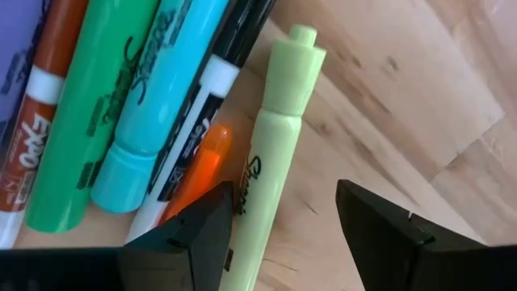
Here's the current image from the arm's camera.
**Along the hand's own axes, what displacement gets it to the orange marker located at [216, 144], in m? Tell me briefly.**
0.028 meters to the left, 0.021 meters up and 0.002 meters back, relative to the hand.

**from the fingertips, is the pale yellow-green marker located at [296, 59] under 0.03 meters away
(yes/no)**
no

